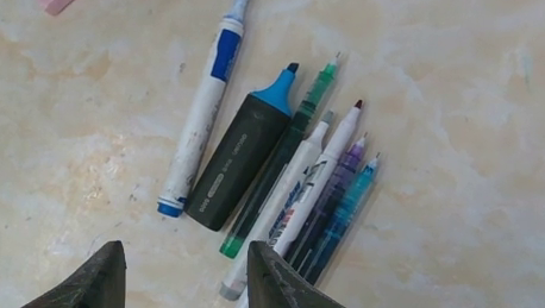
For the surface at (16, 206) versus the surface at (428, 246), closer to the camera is the surface at (428, 246).
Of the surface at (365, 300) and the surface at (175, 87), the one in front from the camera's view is the surface at (365, 300).
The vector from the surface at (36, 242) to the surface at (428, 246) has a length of 229 mm.
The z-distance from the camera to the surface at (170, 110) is 304 mm.
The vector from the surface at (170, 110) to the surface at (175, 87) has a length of 14 mm.
